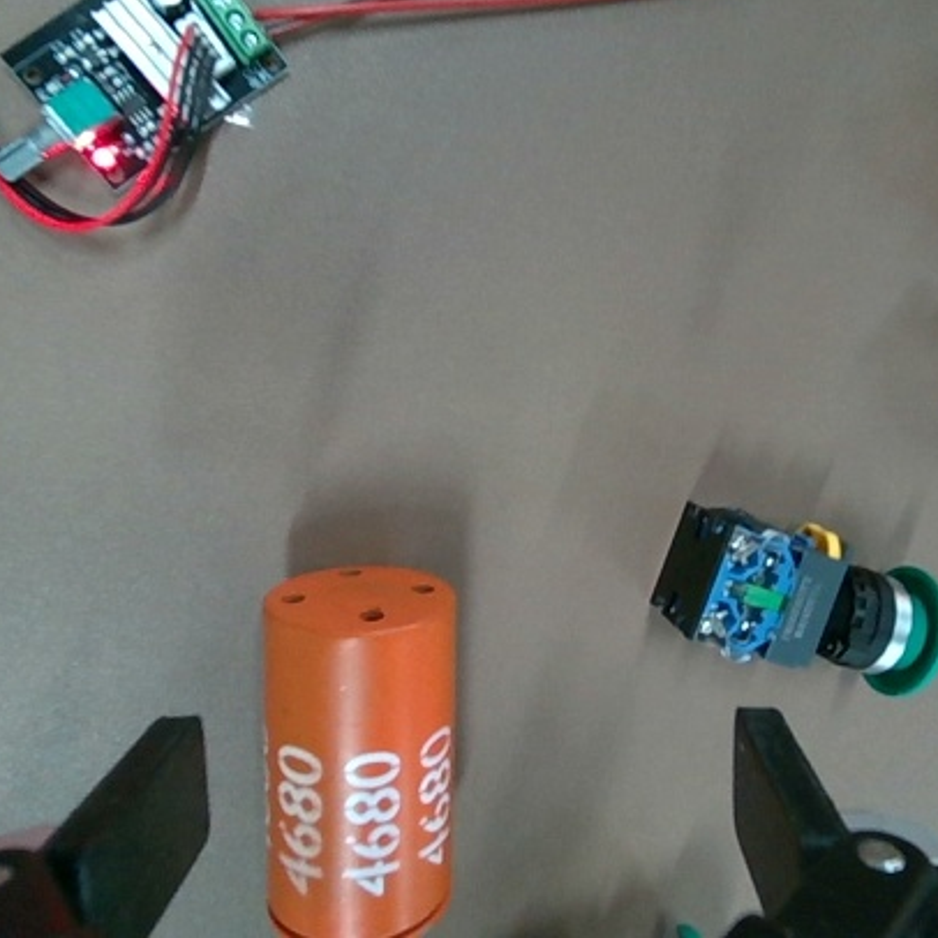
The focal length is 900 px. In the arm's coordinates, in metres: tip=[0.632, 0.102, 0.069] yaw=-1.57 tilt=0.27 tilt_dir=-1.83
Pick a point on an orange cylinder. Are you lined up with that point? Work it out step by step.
Orange cylinder: at (356, 638)
Going straight down, the gripper lands at: (438, 637)
Gap right in the picture ≈ -0.018 m
Gap up in the picture ≈ 0.004 m
Picture right, in the arm's axes = (cos(yaw), sin(yaw)) = (cos(-1.57), sin(-1.57)) = (0.001, -1.000)
Picture up, in the arm's axes = (-sin(yaw), cos(yaw)) = (1.000, 0.001)
Move = gap right × picture right + gap up × picture up = -0.018 × (0.001, -1.000) + 0.004 × (1.000, 0.001) = (0.004, 0.018) m
Goal = tip + move = (0.632, 0.102) + (0.004, 0.018) = (0.636, 0.120) m
Distance to move = √(0.004² + 0.018²) = 0.018 m
Lined up (within 0.02 m)? 0.018 < 0.02, so yes
